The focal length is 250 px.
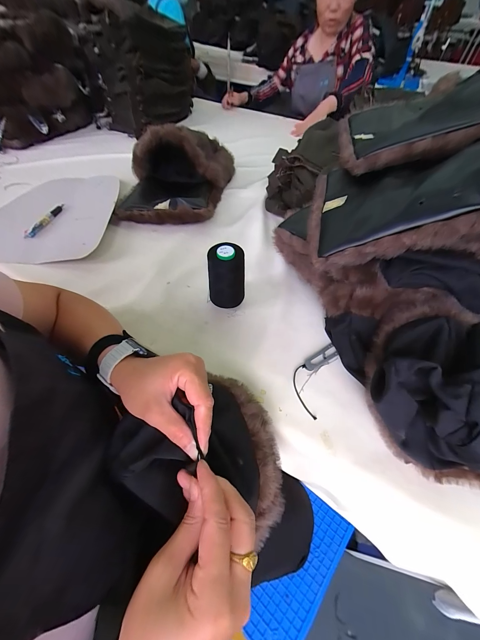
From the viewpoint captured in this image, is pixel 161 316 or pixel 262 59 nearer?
pixel 161 316

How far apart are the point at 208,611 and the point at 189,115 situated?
1361 millimetres

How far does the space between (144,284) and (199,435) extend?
0.359 meters

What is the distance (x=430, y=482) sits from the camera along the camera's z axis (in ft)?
1.040

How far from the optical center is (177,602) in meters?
0.151

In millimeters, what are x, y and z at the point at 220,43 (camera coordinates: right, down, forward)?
(-156, -2214, 2016)

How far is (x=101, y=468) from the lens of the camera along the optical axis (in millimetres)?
233

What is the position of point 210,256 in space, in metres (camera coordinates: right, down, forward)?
(-0.046, -0.099, 0.395)

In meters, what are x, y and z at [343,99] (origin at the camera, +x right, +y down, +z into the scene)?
(0.403, -0.861, 0.983)

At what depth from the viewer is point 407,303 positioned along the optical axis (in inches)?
13.44

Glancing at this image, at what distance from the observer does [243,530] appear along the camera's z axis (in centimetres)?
18.0

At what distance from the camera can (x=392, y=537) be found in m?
0.385

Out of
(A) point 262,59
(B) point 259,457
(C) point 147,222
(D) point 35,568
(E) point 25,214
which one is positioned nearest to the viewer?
(D) point 35,568

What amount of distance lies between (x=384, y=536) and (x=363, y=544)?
0.708 metres

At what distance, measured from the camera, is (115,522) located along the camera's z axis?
227mm

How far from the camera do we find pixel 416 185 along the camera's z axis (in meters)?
0.302

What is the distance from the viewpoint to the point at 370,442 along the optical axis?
0.344 metres

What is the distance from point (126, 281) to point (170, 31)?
0.967m

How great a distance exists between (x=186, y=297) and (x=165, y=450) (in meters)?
0.305

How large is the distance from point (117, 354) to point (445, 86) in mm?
755

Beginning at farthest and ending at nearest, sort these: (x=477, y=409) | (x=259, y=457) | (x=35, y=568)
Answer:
(x=259, y=457)
(x=477, y=409)
(x=35, y=568)

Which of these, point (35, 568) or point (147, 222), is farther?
point (147, 222)

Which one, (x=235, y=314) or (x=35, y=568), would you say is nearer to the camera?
(x=35, y=568)
